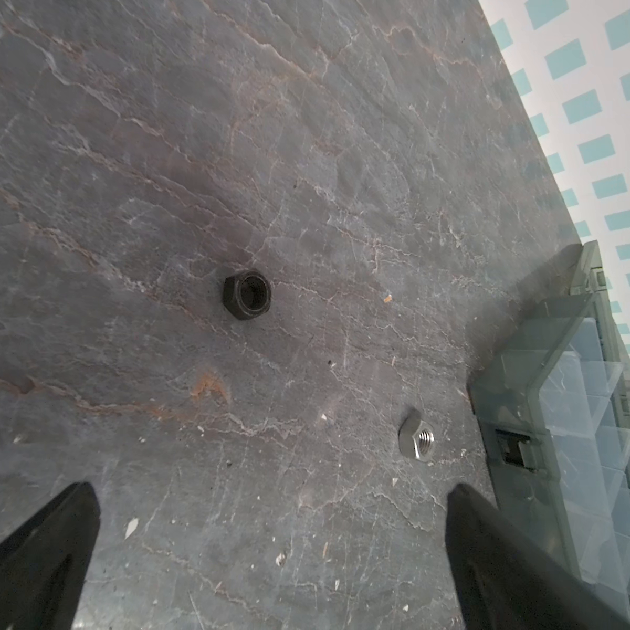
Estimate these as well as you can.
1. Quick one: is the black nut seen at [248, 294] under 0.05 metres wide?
yes
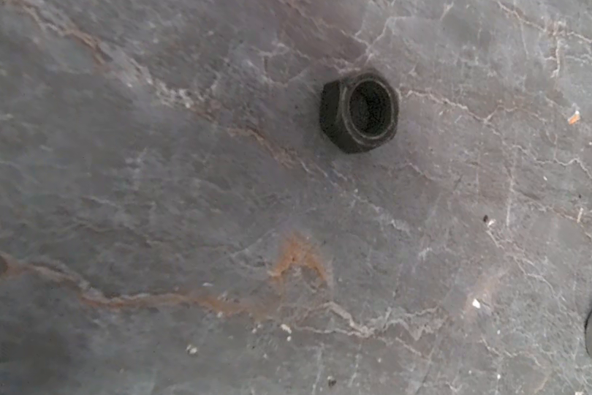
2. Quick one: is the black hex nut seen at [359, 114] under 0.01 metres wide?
no
